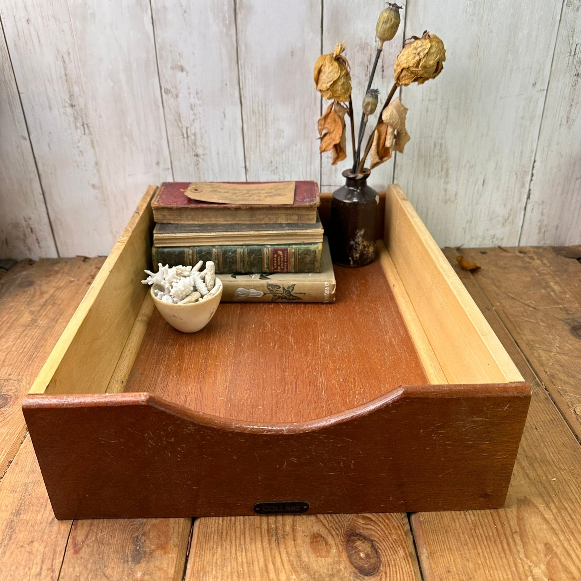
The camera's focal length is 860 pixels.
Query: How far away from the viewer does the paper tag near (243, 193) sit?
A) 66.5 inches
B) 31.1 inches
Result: B) 31.1 inches
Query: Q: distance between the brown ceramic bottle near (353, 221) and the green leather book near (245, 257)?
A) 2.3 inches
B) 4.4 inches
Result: B) 4.4 inches
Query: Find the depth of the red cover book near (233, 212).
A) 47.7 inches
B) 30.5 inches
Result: B) 30.5 inches
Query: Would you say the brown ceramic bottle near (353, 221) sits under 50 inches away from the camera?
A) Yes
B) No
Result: A) Yes
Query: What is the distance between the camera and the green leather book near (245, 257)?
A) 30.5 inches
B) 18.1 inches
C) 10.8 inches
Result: A) 30.5 inches
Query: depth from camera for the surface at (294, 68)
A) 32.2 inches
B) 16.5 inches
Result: A) 32.2 inches
